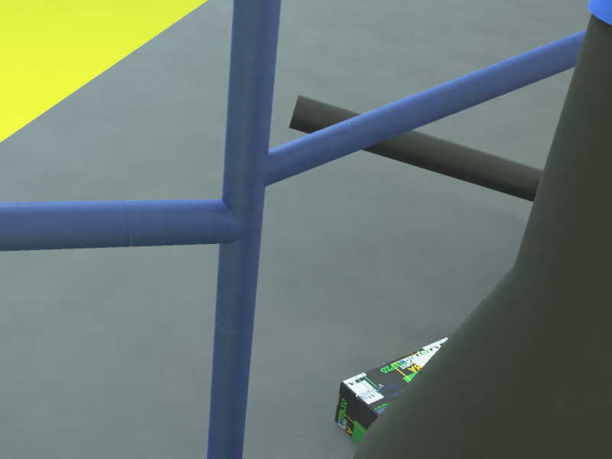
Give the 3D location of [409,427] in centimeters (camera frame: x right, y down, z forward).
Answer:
(1.9, 3.7, 15.8)

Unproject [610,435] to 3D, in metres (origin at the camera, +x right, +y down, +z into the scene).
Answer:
(0.048, 0.032, 0.134)

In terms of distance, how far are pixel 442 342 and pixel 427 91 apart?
276mm

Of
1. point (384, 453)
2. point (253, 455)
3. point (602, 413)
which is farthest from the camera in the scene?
point (253, 455)

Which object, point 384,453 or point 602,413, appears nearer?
point 602,413

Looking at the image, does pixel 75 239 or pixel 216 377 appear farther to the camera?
pixel 216 377

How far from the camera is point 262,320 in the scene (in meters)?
0.536

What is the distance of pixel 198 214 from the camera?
0.222m

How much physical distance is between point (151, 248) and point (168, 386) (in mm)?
149

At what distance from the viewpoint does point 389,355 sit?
1.697 ft

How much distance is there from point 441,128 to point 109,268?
406mm

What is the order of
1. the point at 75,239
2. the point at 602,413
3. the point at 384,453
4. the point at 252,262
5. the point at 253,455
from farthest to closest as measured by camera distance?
the point at 253,455 → the point at 252,262 → the point at 75,239 → the point at 384,453 → the point at 602,413

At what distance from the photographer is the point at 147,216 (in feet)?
0.710

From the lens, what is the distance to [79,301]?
53.3 cm

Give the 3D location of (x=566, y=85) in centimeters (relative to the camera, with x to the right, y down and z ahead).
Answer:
(30.8, -17.0, 101.0)

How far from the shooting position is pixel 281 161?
22.3 cm

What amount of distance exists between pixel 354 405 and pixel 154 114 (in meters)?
0.449

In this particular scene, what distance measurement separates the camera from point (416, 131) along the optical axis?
1.766 ft

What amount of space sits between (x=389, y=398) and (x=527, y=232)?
0.308 metres

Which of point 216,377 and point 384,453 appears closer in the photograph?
point 384,453

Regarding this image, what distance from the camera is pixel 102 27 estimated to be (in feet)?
12.474

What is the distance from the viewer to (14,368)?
47.3cm

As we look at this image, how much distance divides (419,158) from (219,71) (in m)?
0.447
